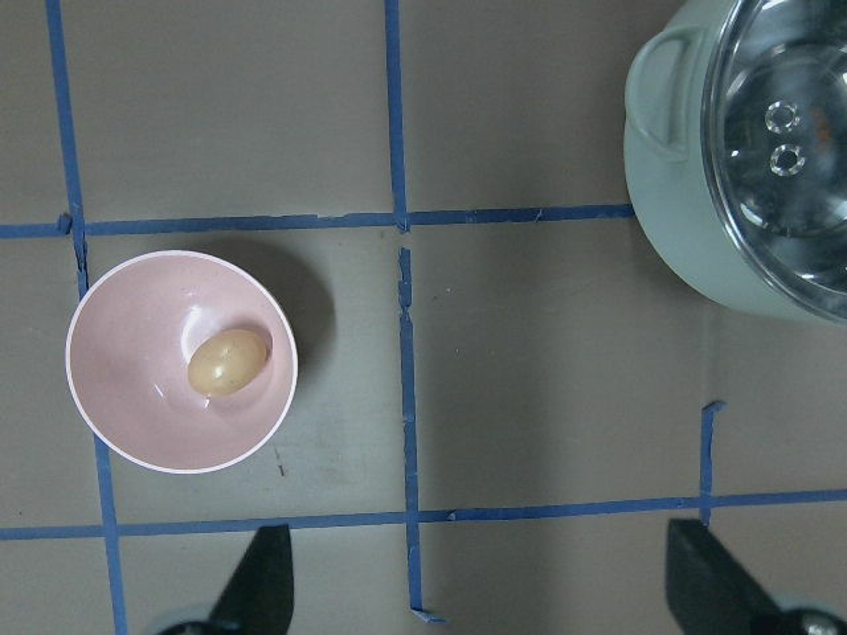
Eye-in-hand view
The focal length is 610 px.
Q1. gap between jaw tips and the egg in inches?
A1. 12.2

